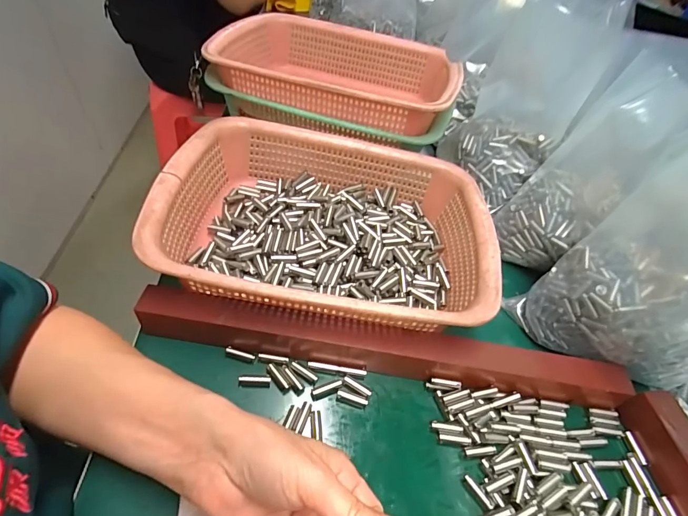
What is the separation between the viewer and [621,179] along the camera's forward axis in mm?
345

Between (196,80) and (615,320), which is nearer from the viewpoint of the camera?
(615,320)

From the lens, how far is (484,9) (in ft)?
1.71

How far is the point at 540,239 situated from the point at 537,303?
70mm

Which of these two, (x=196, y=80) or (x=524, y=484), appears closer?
(x=524, y=484)

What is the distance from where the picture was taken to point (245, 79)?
1.398 ft

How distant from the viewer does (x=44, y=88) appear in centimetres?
121.8

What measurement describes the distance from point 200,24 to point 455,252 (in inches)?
35.20

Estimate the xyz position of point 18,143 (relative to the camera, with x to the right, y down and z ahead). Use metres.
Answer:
(-1.155, -0.406, 1.352)

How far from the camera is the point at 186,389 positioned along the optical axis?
0.23 meters

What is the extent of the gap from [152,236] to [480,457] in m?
0.29

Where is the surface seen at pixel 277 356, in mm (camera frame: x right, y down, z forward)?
(-55, 82, 317)

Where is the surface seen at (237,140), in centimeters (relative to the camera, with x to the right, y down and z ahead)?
(-11.5, -12.6, 41.1)

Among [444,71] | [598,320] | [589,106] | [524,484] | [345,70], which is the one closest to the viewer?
[524,484]

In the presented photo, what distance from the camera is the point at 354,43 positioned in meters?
0.54

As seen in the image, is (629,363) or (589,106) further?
(589,106)

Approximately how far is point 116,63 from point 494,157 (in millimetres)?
1116

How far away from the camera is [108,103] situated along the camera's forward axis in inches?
47.63

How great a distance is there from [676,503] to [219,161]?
1.597 feet

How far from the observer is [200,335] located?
317 mm

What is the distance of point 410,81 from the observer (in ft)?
1.84

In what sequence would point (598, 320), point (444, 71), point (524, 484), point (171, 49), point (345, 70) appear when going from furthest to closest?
point (171, 49), point (345, 70), point (444, 71), point (598, 320), point (524, 484)

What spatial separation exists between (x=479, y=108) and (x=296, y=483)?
432 millimetres
